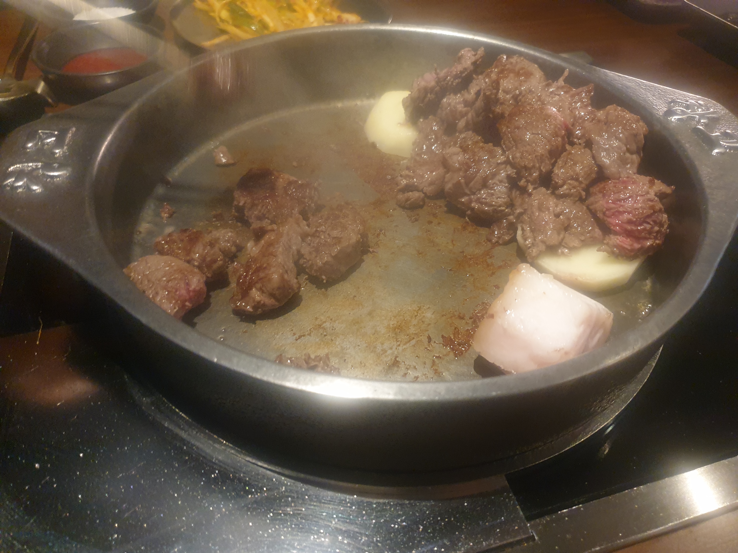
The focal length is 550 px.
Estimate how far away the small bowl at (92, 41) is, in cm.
43.3
